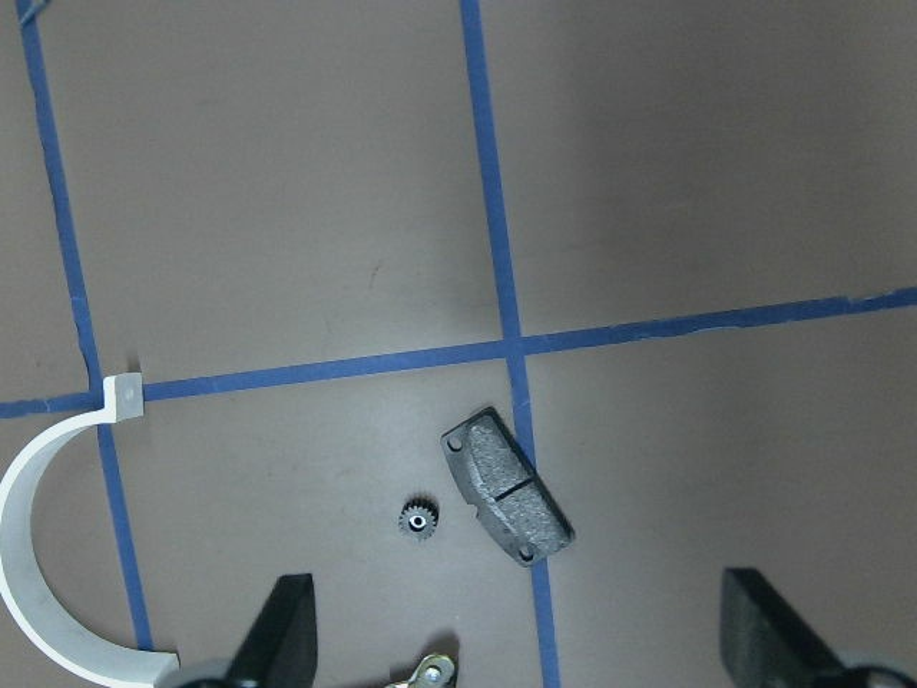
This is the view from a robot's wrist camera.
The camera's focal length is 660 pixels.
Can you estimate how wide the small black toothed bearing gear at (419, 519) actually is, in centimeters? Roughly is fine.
My estimate is 2 cm.
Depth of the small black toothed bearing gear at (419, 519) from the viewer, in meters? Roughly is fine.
The camera is 0.38 m from the small black toothed bearing gear at (419, 519).
